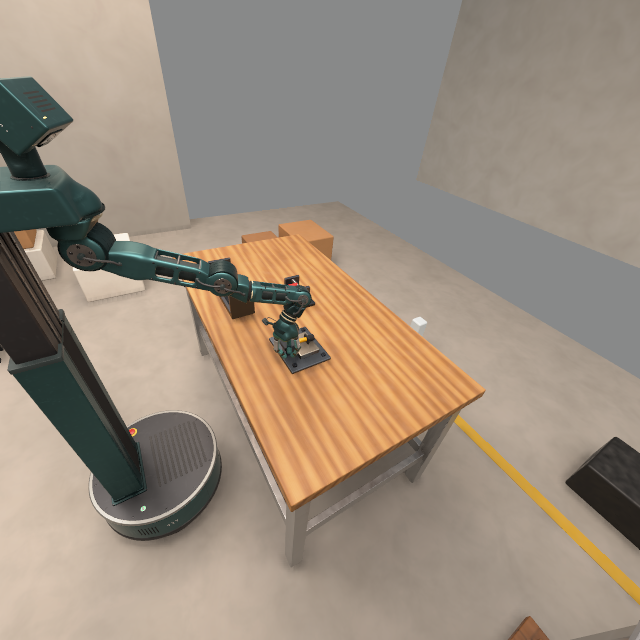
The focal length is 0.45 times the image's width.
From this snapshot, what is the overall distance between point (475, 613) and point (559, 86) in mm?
5973

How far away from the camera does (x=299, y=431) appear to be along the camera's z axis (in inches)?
39.72

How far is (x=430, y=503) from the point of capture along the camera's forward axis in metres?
1.61

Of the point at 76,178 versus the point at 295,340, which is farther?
the point at 76,178

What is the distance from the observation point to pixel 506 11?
456.6 centimetres

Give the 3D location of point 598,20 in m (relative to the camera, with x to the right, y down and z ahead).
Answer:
(3.407, -3.664, 3.805)

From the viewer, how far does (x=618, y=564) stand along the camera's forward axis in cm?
146.3

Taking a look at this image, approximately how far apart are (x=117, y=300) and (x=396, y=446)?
268.6cm

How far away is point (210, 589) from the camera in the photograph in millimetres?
1280

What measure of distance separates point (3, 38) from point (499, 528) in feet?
15.46

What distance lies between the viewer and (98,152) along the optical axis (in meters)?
3.07

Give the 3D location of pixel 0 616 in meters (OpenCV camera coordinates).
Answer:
(-1.205, 1.118, 1.173)

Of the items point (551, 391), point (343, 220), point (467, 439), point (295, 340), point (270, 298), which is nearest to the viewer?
point (270, 298)

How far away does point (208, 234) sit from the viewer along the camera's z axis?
3854 millimetres

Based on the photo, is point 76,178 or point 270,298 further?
point 76,178

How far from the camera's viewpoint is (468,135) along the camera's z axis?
18.124ft

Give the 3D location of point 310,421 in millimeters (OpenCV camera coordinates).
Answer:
(-32, 340, 1041)

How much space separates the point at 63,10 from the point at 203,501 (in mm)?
3772

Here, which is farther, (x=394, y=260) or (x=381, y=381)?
(x=394, y=260)

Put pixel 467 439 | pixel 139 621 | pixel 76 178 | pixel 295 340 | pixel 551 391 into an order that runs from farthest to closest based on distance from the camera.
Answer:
pixel 76 178 > pixel 551 391 > pixel 467 439 > pixel 139 621 > pixel 295 340

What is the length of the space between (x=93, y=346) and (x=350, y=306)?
6.401 feet

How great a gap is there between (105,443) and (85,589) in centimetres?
71.3

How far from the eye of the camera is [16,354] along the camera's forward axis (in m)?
0.78
